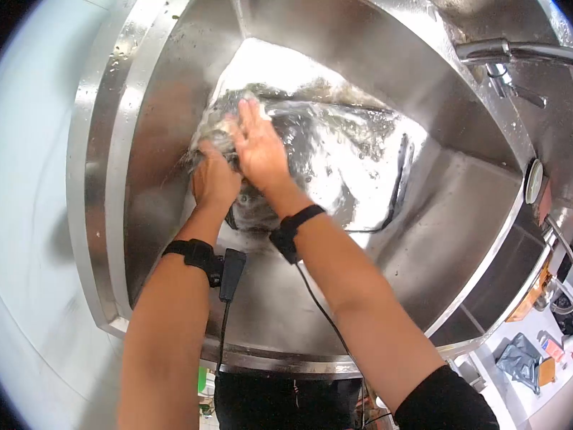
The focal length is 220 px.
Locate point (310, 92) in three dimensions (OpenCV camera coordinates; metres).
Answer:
(0.043, -0.232, 0.368)

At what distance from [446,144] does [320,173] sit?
1.095ft

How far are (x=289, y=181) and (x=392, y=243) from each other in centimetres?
33.5

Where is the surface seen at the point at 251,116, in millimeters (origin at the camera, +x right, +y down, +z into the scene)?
(-65, -178, 367)

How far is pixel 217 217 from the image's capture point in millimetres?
305

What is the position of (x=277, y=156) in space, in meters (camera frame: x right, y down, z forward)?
(-0.016, -0.106, 0.391)

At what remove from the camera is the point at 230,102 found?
0.343m

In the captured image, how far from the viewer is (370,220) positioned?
50.4 centimetres

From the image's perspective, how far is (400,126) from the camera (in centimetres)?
40.6

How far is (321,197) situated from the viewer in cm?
46.8

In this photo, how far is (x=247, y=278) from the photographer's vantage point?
481mm

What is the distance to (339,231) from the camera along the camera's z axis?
0.301 meters

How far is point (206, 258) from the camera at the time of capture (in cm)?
25.8

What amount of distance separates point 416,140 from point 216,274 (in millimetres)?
478

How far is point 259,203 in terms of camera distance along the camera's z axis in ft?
1.547
